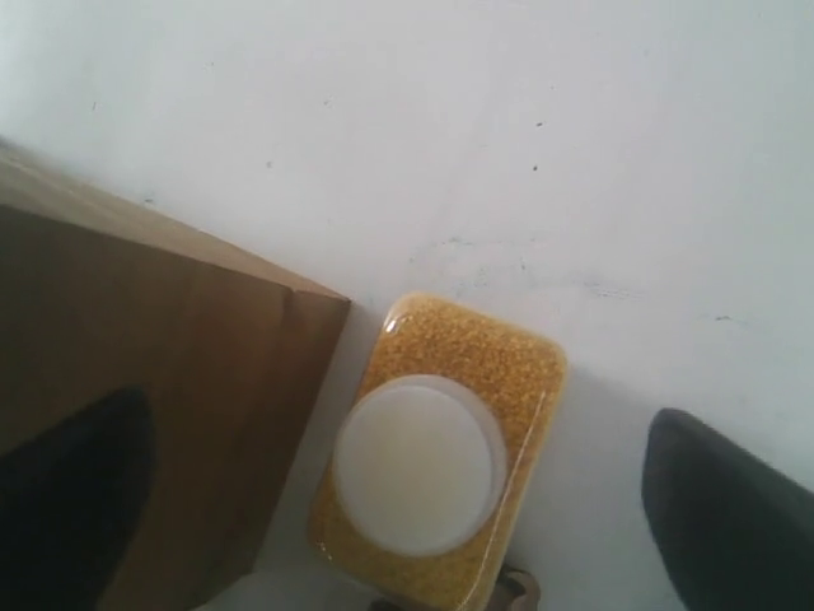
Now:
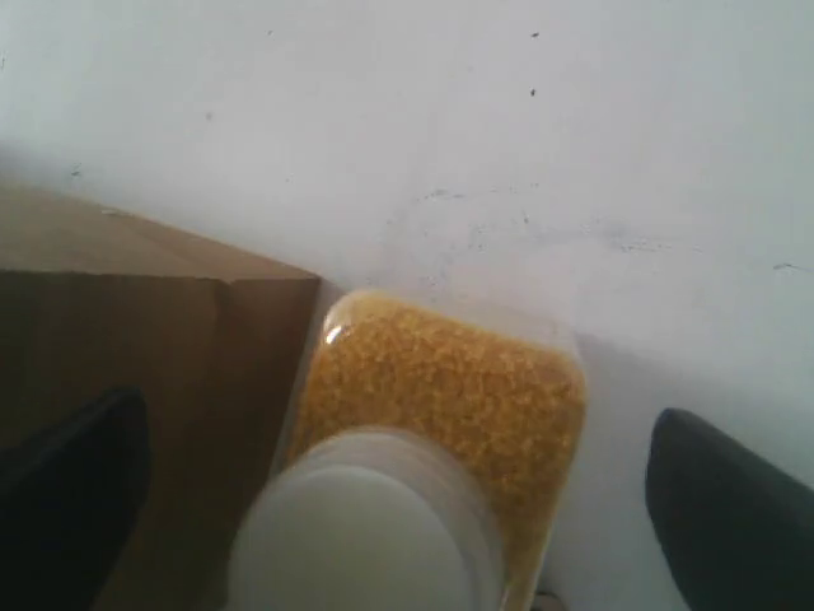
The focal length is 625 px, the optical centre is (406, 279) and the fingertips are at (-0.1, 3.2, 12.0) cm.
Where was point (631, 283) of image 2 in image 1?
[604, 324]
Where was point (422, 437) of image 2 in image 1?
[458, 383]
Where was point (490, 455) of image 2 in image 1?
[500, 402]
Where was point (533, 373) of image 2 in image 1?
[532, 351]
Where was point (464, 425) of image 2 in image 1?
[484, 383]
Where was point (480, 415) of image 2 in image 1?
[495, 377]
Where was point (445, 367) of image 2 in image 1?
[473, 344]
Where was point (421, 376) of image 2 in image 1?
[456, 349]
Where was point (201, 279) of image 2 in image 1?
[279, 285]
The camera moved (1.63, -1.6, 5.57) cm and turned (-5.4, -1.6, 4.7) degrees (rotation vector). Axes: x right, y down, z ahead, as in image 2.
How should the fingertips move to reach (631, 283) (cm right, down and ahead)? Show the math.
In image 1: (604, 324)
Lens distortion: small
Without the rotation = (604, 324) rotated by (5.4, 1.6, -4.7) degrees = (624, 248)
Disparity in y = 248 - 283 = -35 px
Pixels from centre = 248 - 279 = -31 px
Depth = (focal length · move down - pixels from centre · move ahead) / disparity = (625 · (-1.6) - (-31) · 5.57) / (-35) = (-1000 - (-172.67)) / (-35) = -827.33 / (-35) = 23.6 cm
Right of the camera = (x - centre x) · depth / focal length = (631 - 406) · 23.6 / 625 = 8.5 cm
Down from the camera = (y - centre y) · depth / focal length = (283 - 279) · 23.6 / 625 = 0.2 cm
Offset = (right, down, depth) - fingertips = (8.5, 0.2, 23.6) - (-0.1, 3.2, 12.0) = (8.6, -3.0, 11.6) cm
Between the fingers? no
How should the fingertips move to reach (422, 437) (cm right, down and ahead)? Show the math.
In image 1: (458, 383)
Lens distortion: small
Without the rotation = (458, 383) rotated by (5.4, 1.6, -4.7) degrees = (481, 318)
Disparity in y = 318 - 437 = -119 px
Pixels from centre = 318 - 279 = 39 px
Depth = (focal length · move down - pixels from centre · move ahead) / disparity = (625 · (-1.6) - 39 · 5.57) / (-119) = (-1000 - 217.23) / (-119) = -1217.23 / (-119) = 10.2 cm
Right of the camera = (x - centre x) · depth / focal length = (422 - 406) · 10.2 / 625 = 0.3 cm
Down from the camera = (y - centre y) · depth / focal length = (437 - 279) · 10.2 / 625 = 2.6 cm
Offset = (right, down, depth) - fingertips = (0.3, 2.6, 10.2) - (-0.1, 3.2, 12.0) = (0.4, -0.6, -1.8) cm
Between the fingers? maybe
